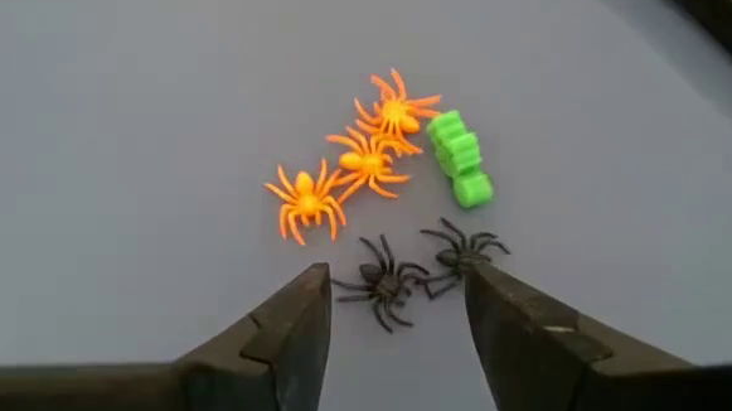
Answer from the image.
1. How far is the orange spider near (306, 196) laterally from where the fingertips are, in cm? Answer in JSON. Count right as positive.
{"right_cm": -3.0}
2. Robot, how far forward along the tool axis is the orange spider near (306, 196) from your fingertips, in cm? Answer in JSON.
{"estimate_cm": 4.9}
